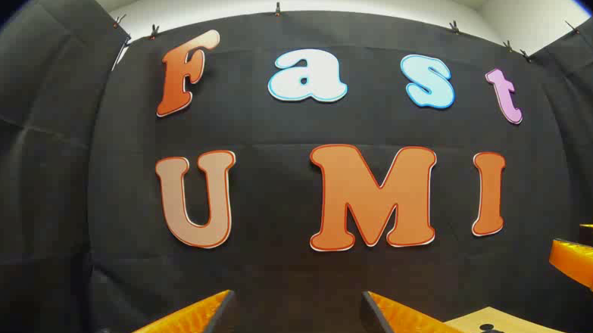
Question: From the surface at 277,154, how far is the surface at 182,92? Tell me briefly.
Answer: I get 41.0 cm.

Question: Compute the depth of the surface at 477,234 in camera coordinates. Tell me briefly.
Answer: Roughly 63.8 cm from the viewpoint.

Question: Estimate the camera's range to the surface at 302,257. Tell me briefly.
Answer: Somewhere near 62.7 cm.

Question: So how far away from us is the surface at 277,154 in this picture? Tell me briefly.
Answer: 67.4 cm.

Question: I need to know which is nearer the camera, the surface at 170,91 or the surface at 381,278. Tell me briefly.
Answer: The surface at 381,278 sits closer.

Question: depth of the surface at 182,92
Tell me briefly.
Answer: The camera is 71.5 cm from the surface at 182,92.

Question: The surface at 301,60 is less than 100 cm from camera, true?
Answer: Yes.

